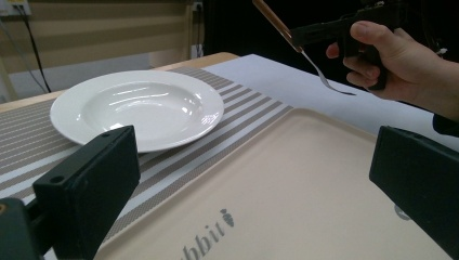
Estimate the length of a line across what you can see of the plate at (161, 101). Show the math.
Physical size ≈ 20.1 cm
Edges: (51, 111), (222, 111)
Size in pixels = 222 - 51 = 171 px
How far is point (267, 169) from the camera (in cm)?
27.8
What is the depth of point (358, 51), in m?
0.321
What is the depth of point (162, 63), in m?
2.279
